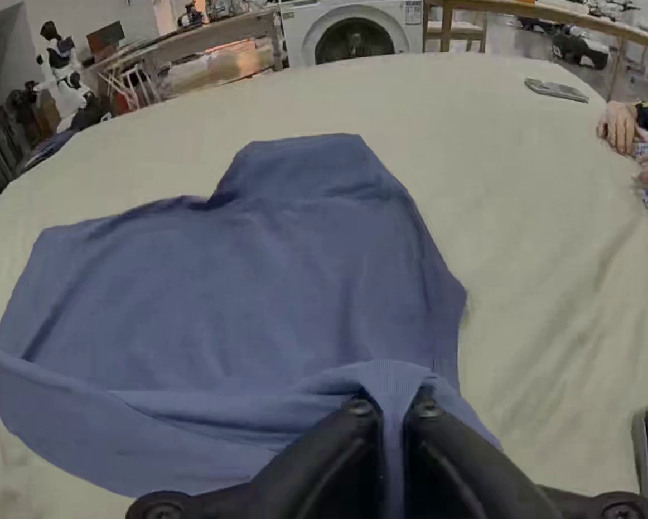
distance from the surface at x=374, y=336 to the surface at x=453, y=332: 0.063 m
foreground pick, the surface at x=194, y=463 vs the surface at x=329, y=182: the surface at x=194, y=463
depth order the surface at x=453, y=332 vs the surface at x=605, y=163 - farther: the surface at x=605, y=163
viewer distance to the surface at x=374, y=336: 0.249 m
Euclidean distance the surface at x=313, y=139 to the surface at x=300, y=354: 0.276 m
the surface at x=194, y=463 → the surface at x=605, y=163 length: 0.601 m
distance camera to the surface at x=300, y=354: 0.256 m
depth to the surface at x=313, y=139: 0.401 m
